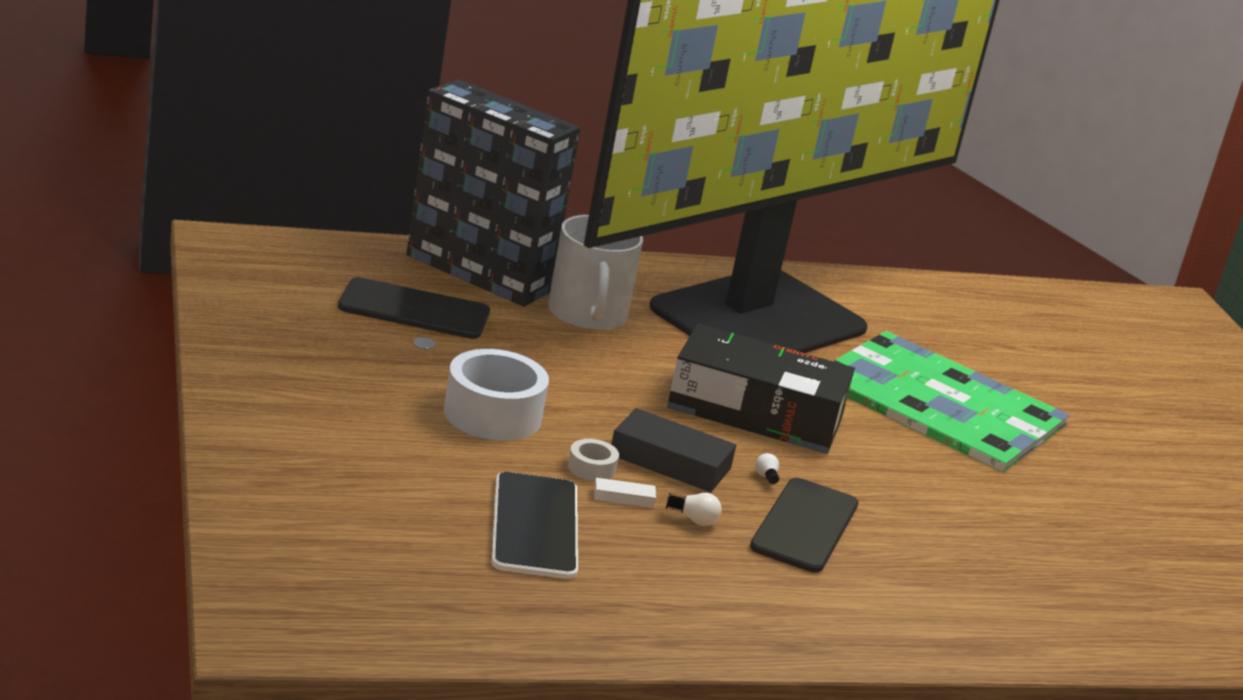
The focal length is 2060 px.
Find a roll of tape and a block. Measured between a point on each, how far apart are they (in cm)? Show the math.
Roll of tape: at (495, 394), depth ≈ 199.9 cm
Block: at (624, 492), depth ≈ 195.0 cm
Difference across the image ≈ 15.5 cm
Depth difference = 199.9 - 195.0 = 4.9 cm
Distance = √(difference across the image² + depth difference²) = √(15.5² + 4.9²) = 16.3 cm
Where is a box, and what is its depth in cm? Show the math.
Pixel: (491, 191)
Opposite edges: (473, 284), (506, 98)
Size in the image = √((506 - 473)² + (284 - 98)²) = 189 px
Physical size ≈ 21.3 cm
Depth = focal length × physical size / size in the image = 2060 × 21.3 / 189 = 232.2 cm
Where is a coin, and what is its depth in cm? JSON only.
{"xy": [424, 343], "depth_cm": 216.4}
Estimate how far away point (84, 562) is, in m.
3.12
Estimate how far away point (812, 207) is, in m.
4.86
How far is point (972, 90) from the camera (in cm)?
244.1
